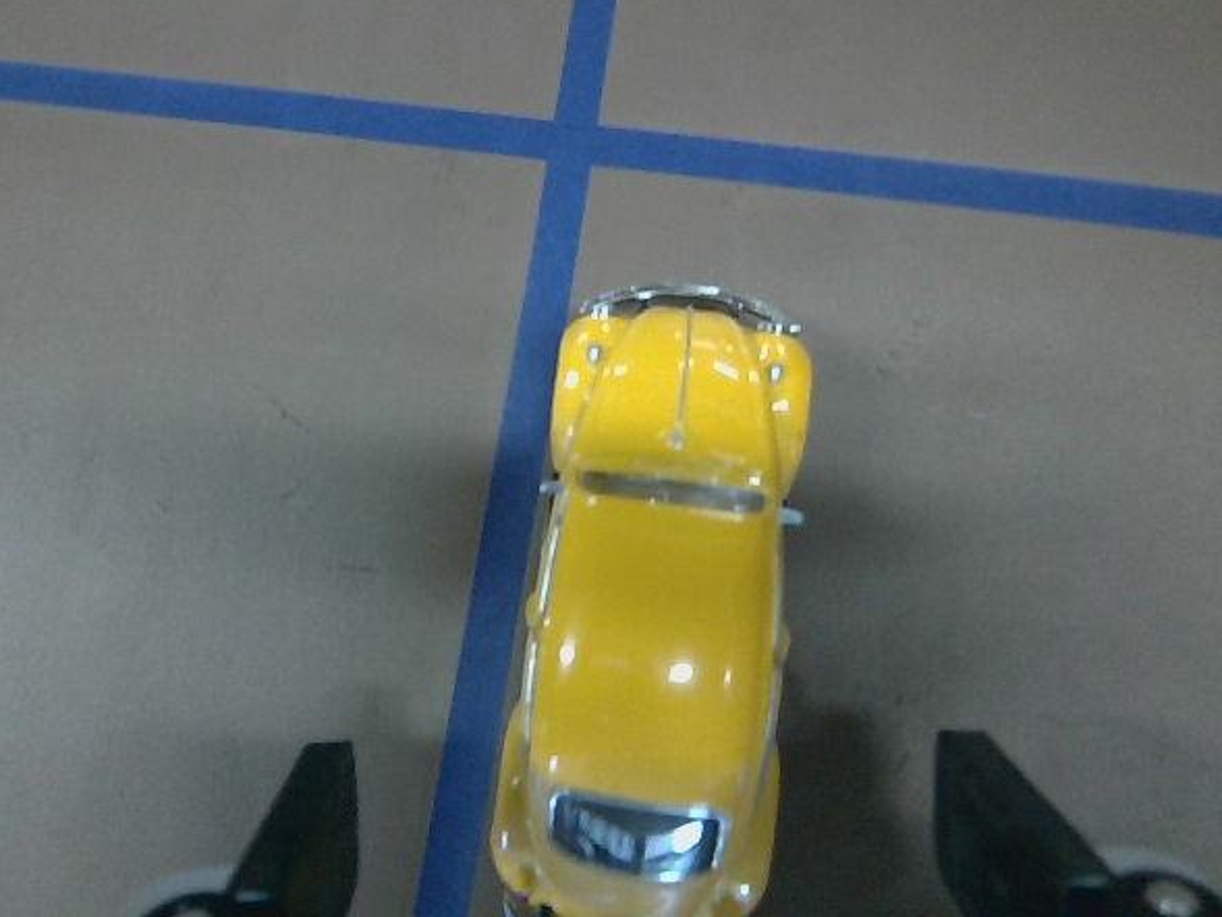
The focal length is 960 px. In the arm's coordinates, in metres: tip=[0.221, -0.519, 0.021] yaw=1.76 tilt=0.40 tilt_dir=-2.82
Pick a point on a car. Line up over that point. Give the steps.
Car: pixel (637, 766)
Where the gripper would land: (638, 767)
Gap right in the image ≈ -0.001 m
Gap up in the image ≈ 0.002 m
Image right, in the arm's axes = (cos(yaw), sin(yaw)) = (cos(1.76), sin(1.76)) = (-0.188, 0.982)
Image up, in the arm's axes = (-sin(yaw), cos(yaw)) = (-0.982, -0.188)
Move = gap right · image right + gap up · image up = -0.001 · (-0.188, 0.982) + 0.002 · (-0.982, -0.188) = (-0.002, -0.001) m
Goal = tip + move = (0.221, -0.519) + (-0.002, -0.001) = (0.219, -0.520) m
Length of the move = √((-0.002)² + (-0.001)²) = 0.002 m
Already lined up (within 0.02 m)? 0.002 < 0.02, so yes
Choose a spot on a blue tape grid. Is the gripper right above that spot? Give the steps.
Blue tape grid: pixel (569, 140)
Where the gripper would land: (638, 767)
Gap right in the image ≈ -0.010 m
Gap up in the image ≈ 0.133 m
Image right, in the arm's axes = (cos(yaw), sin(yaw)) = (cos(1.76), sin(1.76)) = (-0.188, 0.982)
Image up, in the arm's axes = (-sin(yaw), cos(yaw)) = (-0.982, -0.188)
Move = gap right · image right + gap up · image up = -0.010 · (-0.188, 0.982) + 0.133 · (-0.982, -0.188) = (-0.129, -0.035) m
Goal = tip + move = (0.221, -0.519) + (-0.129, -0.035) = (0.092, -0.554) m
Length of the move = √((-0.129)² + (-0.035)²) = 0.134 m
Lined up (within 0.02 m)? 0.134 ≥ 0.02, so no
